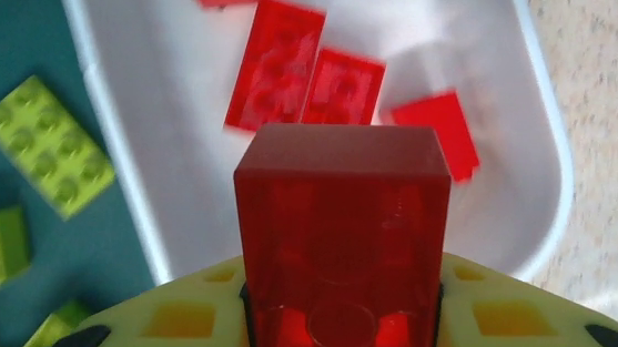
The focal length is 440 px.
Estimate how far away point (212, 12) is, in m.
0.220
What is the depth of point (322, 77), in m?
0.201
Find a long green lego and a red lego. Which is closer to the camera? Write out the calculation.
Long green lego: pixel (4, 234), depth ≈ 19.9 cm
Red lego: pixel (342, 204), depth ≈ 6.4 cm
Compare the depths: 6.4 < 19.9
Closer: red lego
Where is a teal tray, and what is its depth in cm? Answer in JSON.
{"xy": [88, 257], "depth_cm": 21.7}
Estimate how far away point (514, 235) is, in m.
0.176
